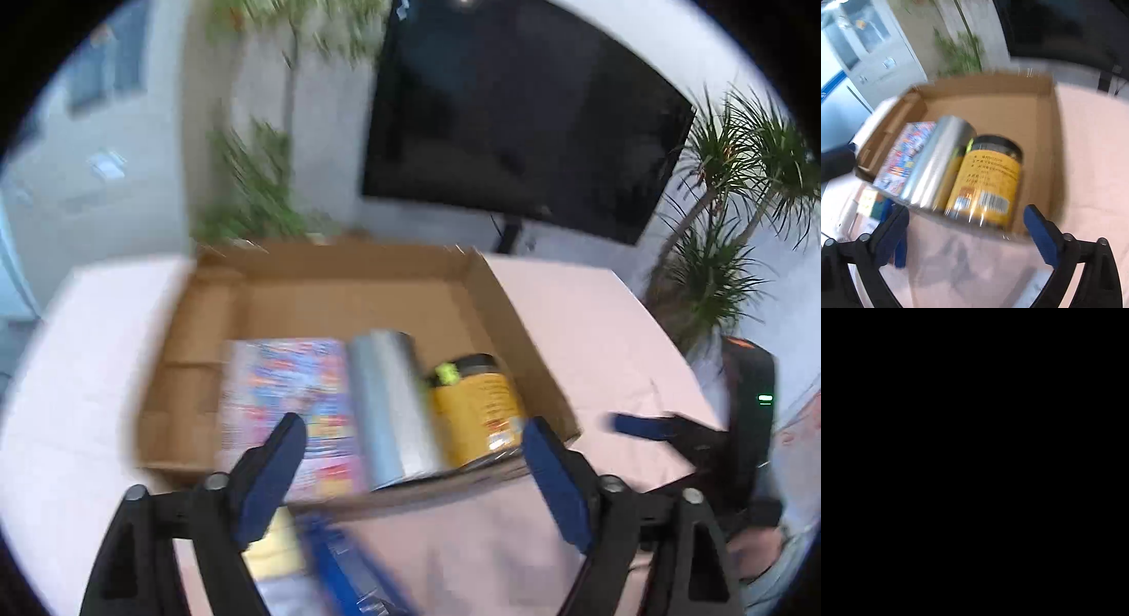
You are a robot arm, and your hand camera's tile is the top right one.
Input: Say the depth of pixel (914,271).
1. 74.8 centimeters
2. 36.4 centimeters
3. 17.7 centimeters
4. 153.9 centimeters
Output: 3
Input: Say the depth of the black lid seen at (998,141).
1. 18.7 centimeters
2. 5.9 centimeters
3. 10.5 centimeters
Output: 1
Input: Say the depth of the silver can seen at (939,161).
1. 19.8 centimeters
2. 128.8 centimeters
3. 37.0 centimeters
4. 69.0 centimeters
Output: 1
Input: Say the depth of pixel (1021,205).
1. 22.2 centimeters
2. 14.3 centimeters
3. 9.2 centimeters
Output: 1
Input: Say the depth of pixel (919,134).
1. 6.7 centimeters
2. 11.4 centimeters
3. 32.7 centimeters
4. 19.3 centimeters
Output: 3
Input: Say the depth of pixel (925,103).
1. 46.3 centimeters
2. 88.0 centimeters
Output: 1
